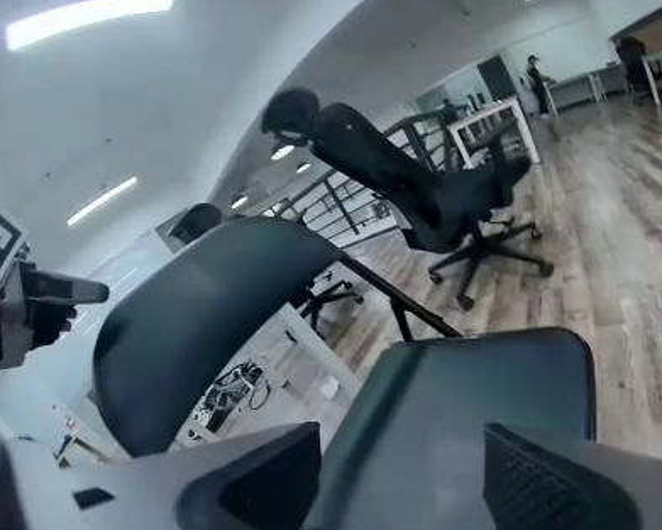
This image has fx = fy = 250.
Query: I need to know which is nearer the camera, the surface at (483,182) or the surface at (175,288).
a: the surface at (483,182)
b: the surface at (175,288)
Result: b
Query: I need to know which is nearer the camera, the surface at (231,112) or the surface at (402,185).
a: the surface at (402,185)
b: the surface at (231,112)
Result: a
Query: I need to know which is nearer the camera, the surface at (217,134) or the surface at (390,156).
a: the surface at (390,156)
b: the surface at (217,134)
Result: a
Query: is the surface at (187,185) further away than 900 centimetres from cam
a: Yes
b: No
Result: b
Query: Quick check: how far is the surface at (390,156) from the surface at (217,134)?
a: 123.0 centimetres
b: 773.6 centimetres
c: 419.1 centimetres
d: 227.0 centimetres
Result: c
